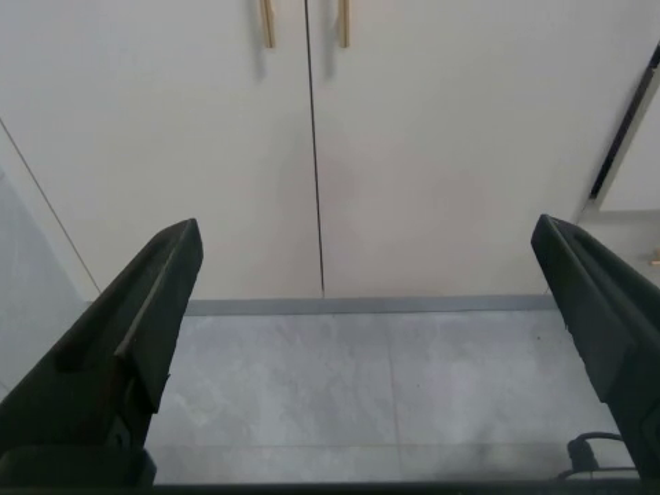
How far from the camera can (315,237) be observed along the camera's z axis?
2.295 ft

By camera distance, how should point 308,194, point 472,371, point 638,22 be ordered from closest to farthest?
point 638,22 → point 308,194 → point 472,371

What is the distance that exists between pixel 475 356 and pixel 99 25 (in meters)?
0.76

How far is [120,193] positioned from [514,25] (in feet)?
1.81

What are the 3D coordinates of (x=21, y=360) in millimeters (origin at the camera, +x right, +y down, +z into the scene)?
(-429, 158, 609)

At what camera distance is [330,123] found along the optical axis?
56.3 cm

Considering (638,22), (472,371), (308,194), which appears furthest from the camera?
(472,371)

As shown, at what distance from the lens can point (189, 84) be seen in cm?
52.7

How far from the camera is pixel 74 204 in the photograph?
645mm

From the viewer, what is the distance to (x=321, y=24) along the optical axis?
482mm

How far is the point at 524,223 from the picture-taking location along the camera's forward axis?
684mm

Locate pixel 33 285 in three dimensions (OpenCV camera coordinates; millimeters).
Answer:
(-433, 56, 644)

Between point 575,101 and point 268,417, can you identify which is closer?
point 575,101

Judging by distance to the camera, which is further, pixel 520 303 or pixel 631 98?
pixel 520 303

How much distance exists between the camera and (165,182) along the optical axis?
24.49 inches

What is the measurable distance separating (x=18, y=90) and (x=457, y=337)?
785mm

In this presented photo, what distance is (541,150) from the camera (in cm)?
59.2

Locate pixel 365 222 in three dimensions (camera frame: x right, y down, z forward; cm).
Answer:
(5.3, -3.8, 67.8)

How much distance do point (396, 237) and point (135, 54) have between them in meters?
0.43

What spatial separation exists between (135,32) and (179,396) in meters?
0.57

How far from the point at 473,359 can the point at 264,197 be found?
0.49 meters

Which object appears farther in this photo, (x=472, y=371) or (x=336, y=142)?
(x=472, y=371)

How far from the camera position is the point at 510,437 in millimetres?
715
